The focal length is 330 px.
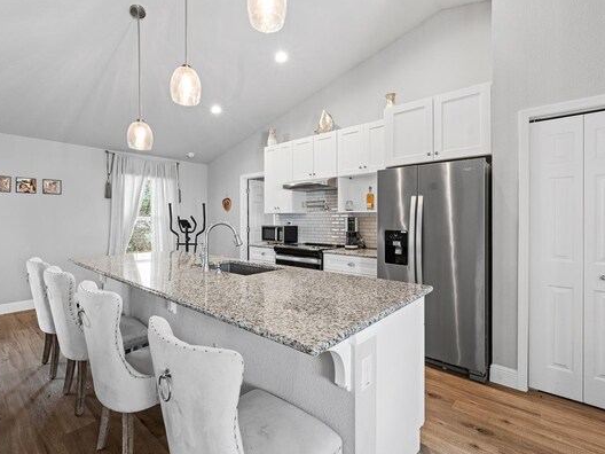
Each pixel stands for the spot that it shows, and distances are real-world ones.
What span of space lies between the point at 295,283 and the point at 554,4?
2.76 m

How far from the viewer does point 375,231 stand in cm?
421

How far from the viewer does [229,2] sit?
3127 mm

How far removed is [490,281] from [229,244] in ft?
14.7

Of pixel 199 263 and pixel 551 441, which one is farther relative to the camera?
pixel 199 263

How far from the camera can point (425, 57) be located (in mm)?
3821

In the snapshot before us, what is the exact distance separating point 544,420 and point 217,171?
5.81 m

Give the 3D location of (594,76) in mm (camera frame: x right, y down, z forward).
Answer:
(1971, -1021, 2278)

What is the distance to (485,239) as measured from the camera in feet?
8.69

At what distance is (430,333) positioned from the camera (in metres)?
2.90

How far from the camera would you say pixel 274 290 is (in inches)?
65.0

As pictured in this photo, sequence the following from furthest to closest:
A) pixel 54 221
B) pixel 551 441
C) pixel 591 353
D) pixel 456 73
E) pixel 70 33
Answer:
1. pixel 54 221
2. pixel 456 73
3. pixel 70 33
4. pixel 591 353
5. pixel 551 441

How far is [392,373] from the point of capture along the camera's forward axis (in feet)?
4.78

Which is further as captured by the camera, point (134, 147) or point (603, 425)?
point (134, 147)

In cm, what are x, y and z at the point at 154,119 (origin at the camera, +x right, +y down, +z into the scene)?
(-213, -154, 468)

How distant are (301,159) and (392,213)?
1798mm

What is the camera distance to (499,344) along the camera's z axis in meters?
2.66

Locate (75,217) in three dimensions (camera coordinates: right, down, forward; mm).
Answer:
(-3460, -150, 4960)

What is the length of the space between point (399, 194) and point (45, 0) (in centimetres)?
340

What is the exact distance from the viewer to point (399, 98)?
4.02 metres

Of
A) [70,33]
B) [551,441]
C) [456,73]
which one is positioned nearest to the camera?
[551,441]

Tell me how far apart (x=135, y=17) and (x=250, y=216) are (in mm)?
3386

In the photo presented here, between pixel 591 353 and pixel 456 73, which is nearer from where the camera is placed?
pixel 591 353
